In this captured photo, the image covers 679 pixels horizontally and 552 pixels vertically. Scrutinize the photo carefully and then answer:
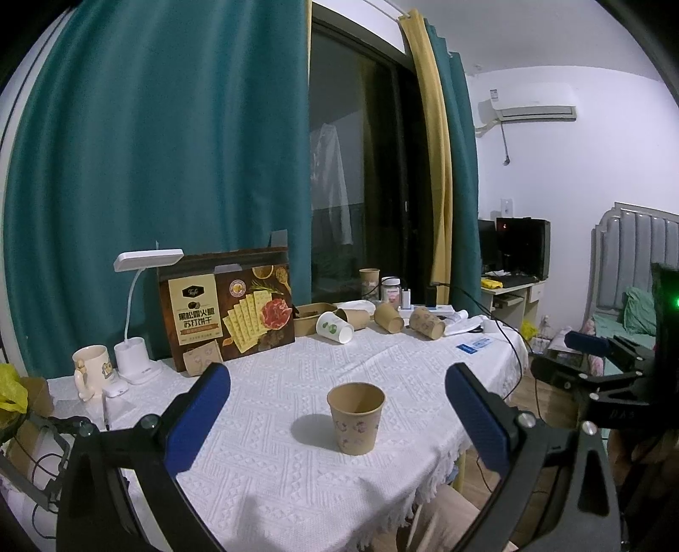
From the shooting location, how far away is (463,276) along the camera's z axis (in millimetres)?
1227

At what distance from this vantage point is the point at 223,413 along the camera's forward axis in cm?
38.2

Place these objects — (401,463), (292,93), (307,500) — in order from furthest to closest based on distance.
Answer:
1. (292,93)
2. (401,463)
3. (307,500)

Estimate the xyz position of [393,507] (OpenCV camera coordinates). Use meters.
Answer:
(0.068, 0.259, 0.225)

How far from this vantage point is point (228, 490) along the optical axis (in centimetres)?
22.5

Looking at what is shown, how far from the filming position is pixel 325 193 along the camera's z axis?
161.9cm

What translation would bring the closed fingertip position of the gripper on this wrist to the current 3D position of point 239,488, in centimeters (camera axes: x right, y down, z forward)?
(-11.6, 20.6, 10.2)

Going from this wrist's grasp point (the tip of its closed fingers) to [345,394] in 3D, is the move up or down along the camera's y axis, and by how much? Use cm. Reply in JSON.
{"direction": "down", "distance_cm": 10.8}

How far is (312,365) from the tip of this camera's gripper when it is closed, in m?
0.459

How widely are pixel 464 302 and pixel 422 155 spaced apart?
0.822 metres

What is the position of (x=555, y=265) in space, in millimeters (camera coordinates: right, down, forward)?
(1804, -197, 1577)

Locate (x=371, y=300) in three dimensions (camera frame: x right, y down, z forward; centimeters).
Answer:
(12.7, 3.9, 94.1)

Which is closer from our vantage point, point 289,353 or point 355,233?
point 289,353

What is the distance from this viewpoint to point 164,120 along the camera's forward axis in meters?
0.453

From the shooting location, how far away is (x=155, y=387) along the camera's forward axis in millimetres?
428

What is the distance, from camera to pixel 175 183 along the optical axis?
0.529m

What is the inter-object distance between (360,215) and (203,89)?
120.9cm

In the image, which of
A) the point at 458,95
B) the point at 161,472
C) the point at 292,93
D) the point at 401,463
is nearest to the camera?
the point at 161,472

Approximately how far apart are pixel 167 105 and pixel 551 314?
8.715 feet

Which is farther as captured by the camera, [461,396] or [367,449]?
[367,449]

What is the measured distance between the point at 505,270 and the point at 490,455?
6.791 feet

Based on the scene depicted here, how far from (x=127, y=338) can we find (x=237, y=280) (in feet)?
1.049

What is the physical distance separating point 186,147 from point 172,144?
41 millimetres

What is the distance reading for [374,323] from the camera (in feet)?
2.677

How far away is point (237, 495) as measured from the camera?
22.0 centimetres

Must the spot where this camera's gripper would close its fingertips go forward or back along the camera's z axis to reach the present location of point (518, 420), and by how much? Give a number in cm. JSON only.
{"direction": "back", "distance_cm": 6.7}
